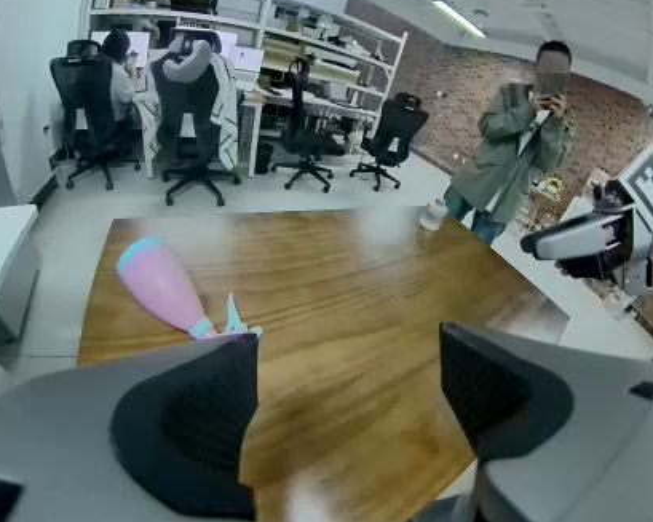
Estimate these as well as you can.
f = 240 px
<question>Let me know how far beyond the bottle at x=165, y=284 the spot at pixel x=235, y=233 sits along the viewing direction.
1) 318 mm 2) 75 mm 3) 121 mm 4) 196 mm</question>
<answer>4</answer>
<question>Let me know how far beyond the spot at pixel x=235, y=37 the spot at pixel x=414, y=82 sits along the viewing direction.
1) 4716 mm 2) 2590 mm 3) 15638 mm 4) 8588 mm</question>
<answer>2</answer>
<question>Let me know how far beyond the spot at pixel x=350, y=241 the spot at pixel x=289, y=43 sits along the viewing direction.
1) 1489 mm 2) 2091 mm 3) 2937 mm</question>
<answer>1</answer>
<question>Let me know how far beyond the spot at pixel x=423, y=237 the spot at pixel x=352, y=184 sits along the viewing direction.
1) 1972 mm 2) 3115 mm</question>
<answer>1</answer>
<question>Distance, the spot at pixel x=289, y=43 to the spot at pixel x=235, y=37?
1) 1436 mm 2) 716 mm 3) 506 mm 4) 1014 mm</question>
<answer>2</answer>
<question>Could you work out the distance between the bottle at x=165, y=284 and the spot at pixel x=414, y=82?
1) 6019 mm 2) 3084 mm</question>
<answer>1</answer>
